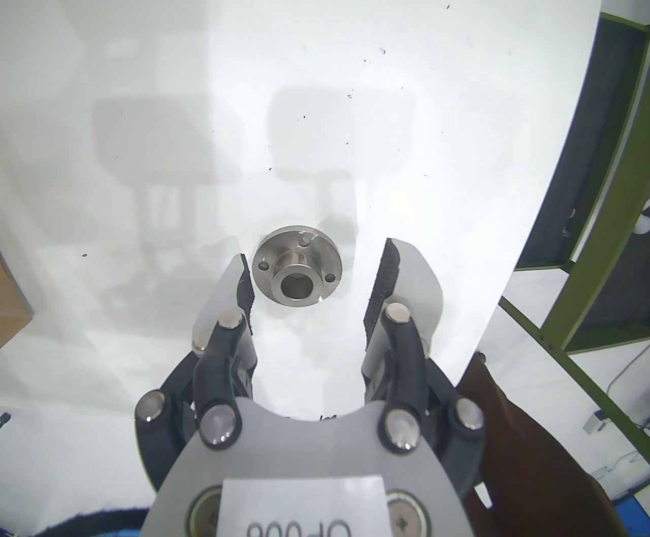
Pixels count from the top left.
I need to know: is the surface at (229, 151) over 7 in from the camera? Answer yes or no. No
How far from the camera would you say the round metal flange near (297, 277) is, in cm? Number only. 14.2
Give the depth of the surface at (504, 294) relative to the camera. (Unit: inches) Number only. 37.2
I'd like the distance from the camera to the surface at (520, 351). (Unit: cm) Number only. 111.6
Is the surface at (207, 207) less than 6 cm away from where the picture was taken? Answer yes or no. No
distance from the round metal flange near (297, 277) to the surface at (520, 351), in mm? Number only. 1478
